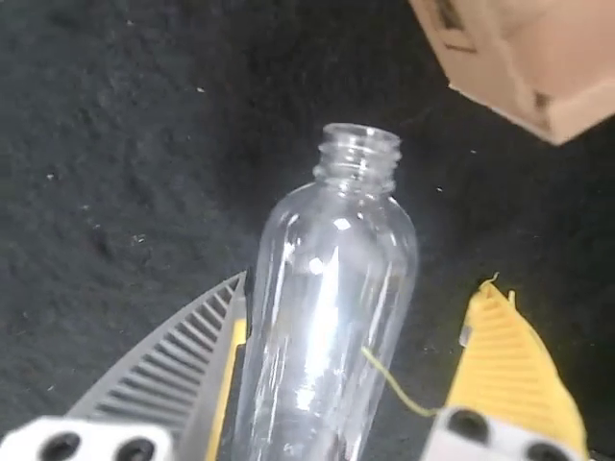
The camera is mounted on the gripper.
Relative to the camera, the spot at (175, 417) sits at a depth of 83 millimetres.
As for the spot at (17, 399) and the spot at (215, 226), the farther away is the spot at (17, 399).
Judging by eye, the spot at (495, 240) is 140 millimetres from the camera.
The estimated depth of the spot at (532, 386) from the camera is 89 millimetres.
From the lens, the spot at (59, 315) is about 155 millimetres away.
Taking depth into account, the spot at (215, 226) and the spot at (532, 386) are 96 millimetres apart.
The photo places the spot at (70, 222) at a depth of 141 millimetres.
